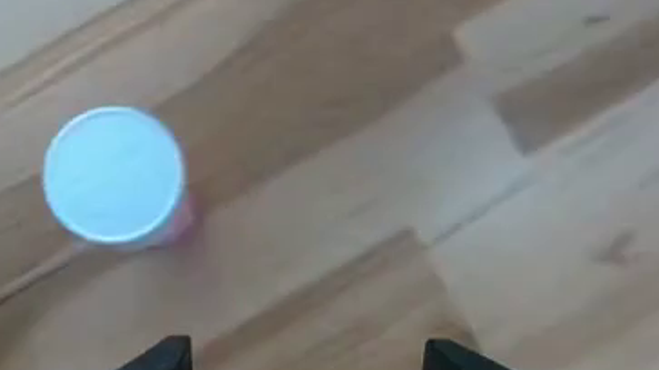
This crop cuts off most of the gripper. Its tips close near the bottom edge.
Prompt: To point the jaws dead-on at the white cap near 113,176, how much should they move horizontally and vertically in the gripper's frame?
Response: left 4.0 cm and up 3.2 cm

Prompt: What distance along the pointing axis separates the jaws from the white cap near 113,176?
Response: 1.7 cm

